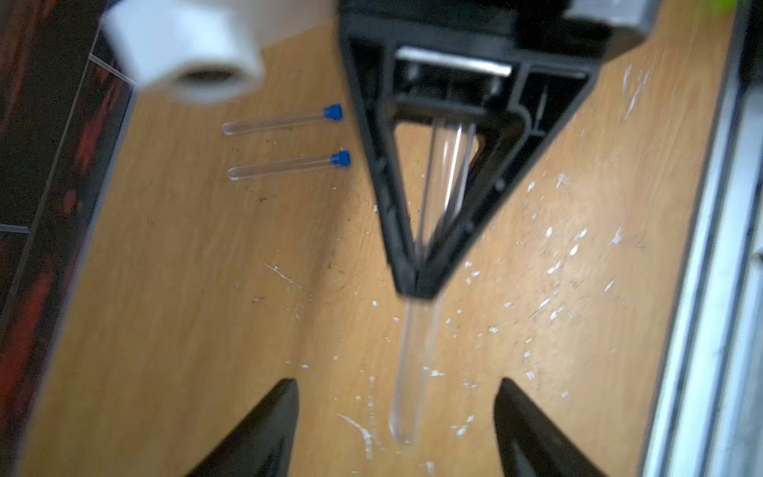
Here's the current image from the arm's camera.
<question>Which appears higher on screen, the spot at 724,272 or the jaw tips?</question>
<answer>In the picture, the spot at 724,272 appears higher than the jaw tips.</answer>
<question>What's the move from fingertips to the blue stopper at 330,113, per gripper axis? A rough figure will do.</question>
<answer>Roughly 74 millimetres to the left, 71 millimetres up and 294 millimetres forward.</answer>
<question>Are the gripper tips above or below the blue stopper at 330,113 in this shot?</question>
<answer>The gripper tips appear below the blue stopper at 330,113 in the shot.</answer>
